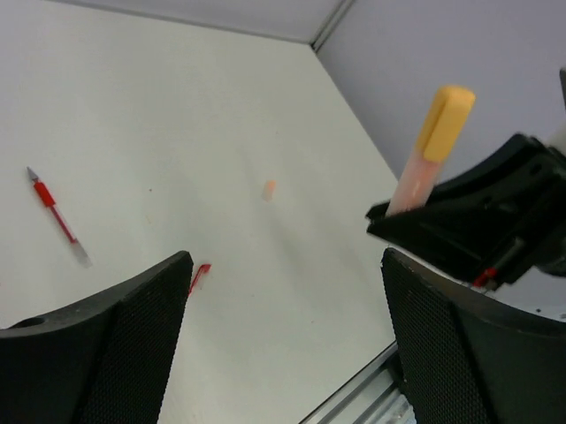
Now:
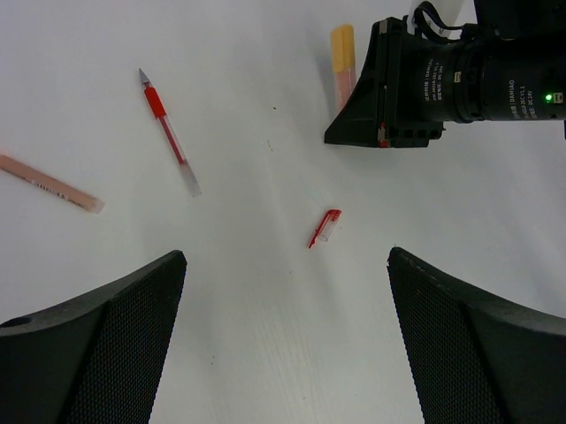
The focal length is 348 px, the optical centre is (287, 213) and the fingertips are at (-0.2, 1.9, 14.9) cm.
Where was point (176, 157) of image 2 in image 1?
[67, 237]
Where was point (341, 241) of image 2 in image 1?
[213, 290]
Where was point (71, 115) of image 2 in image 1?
out of view
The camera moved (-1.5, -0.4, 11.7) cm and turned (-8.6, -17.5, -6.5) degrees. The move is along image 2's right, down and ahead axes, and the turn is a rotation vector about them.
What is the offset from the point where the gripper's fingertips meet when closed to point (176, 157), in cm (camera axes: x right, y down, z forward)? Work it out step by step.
Match in image 1: (67, 237)
Lens distortion: small, but the shift is too small to rely on once the turn is undone
Depth by eye ≈ 31.4 cm
Right of the camera = (x - centre x) × depth / focal length = (176 - 287) × 31.4 / 348 = -10.0 cm
Down from the camera = (y - centre y) × depth / focal length = (157 - 213) × 31.4 / 348 = -5.1 cm
From the fingertips = (right, down, depth) - fingertips = (-10.0, -5.1, 31.4) - (-0.2, 1.9, 14.9) = (-9.8, -7.0, 16.5) cm
Would closing now pinch that exact spot? no
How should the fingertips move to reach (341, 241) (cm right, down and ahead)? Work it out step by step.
Match in image 1: (213, 290)
Lens distortion: small
Corrected for the turn = (213, 290) rotated by (8.6, 17.5, 6.5) degrees = (316, 233)
Shift in x = 316 - 341 = -25 px
Pixels from centre = 316 - 287 = 29 px
Depth = (focal length × move right - pixels from centre × move ahead) / shift = (348 × (-1.5) - 29 × 11.7) / (-25) = (-522 - 339.3) / (-25) = -861.3 / (-25) = 34.5 cm
Right of the camera = (x - centre x) × depth / focal length = (341 - 287) × 34.5 / 348 = 5.4 cm
Down from the camera = (y - centre y) × depth / focal length = (241 - 213) × 34.5 / 348 = 2.8 cm
From the fingertips = (right, down, depth) - fingertips = (5.4, 2.8, 34.5) - (-0.2, 1.9, 14.9) = (5.6, 0.9, 19.6) cm
Would closing now pinch that exact spot? no
